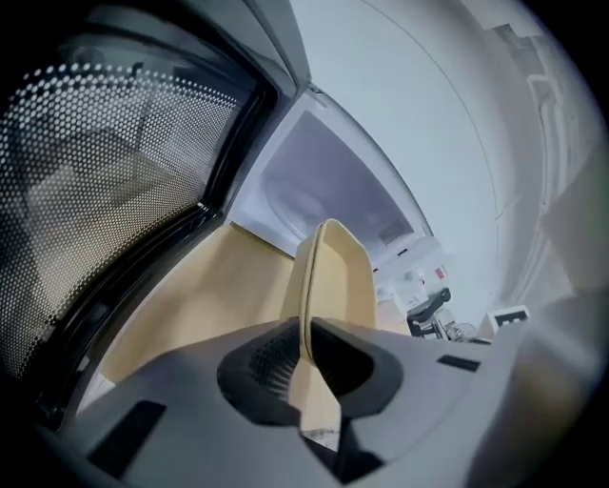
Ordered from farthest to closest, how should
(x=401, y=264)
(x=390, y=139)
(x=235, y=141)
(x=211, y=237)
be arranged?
(x=401, y=264), (x=211, y=237), (x=390, y=139), (x=235, y=141)

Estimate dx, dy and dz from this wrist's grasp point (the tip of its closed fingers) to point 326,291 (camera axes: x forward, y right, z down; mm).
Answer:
(65, 19, 4)

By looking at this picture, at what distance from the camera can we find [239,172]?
0.160m

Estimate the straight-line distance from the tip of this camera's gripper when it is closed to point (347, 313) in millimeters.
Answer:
100

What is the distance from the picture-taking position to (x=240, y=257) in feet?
0.787

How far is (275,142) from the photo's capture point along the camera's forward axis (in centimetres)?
17.3

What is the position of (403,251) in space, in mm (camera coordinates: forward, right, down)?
(297, 230, 13)

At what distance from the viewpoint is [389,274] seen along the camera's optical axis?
30.9 cm

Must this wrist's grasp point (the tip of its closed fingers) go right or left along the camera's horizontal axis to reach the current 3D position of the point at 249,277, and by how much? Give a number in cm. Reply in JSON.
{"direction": "left", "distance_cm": 10.1}

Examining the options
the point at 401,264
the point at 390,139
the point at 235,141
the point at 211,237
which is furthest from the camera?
the point at 401,264

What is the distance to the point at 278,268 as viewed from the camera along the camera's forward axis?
286mm

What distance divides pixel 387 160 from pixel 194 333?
351mm

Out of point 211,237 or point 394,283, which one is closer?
point 211,237

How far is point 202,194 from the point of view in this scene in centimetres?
14.8

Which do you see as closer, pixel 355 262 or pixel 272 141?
pixel 272 141

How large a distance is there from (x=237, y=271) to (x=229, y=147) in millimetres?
179

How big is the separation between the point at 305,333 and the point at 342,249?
0.467ft

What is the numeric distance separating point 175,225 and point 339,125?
23.7 cm

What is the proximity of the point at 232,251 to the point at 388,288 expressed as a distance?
0.358 metres

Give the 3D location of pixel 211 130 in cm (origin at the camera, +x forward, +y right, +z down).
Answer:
(9.0, -7.9, -9.8)

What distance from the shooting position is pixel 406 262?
28.7cm

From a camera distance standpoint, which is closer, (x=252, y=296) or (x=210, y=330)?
(x=210, y=330)

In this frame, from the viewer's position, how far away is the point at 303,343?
102 millimetres

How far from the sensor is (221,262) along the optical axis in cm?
21.0

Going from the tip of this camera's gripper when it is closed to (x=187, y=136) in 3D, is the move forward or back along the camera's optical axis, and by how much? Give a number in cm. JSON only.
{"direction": "back", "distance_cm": 3.5}

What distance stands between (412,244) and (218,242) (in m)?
0.396

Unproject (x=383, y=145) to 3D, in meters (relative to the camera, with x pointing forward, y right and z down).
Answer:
(0.168, 0.112, -0.145)
